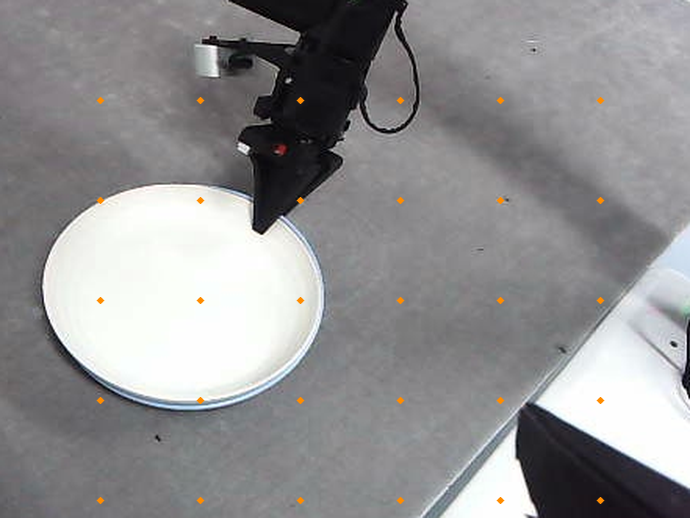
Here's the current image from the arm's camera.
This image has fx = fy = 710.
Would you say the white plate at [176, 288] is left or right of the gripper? Left
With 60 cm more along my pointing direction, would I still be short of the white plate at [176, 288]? No
